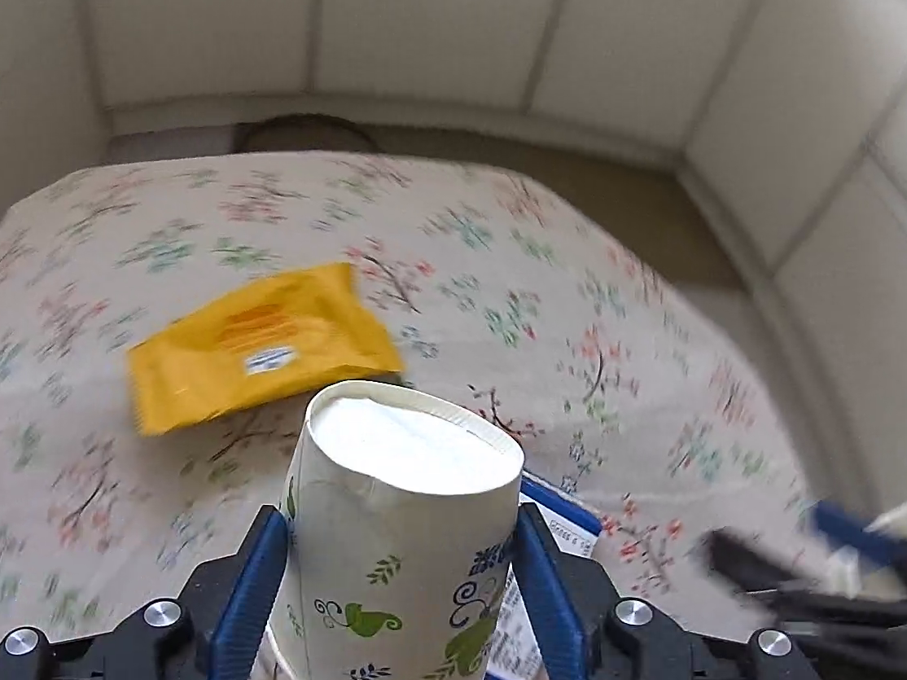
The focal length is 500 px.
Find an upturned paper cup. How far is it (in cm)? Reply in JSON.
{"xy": [394, 563], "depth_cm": 9.3}
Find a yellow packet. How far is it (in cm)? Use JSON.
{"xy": [264, 351], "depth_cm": 23.8}
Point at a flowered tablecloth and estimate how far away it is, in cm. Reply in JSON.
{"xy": [76, 497], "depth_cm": 20.3}
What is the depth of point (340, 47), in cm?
68.8
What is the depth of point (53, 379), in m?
0.227
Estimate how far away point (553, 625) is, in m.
0.079
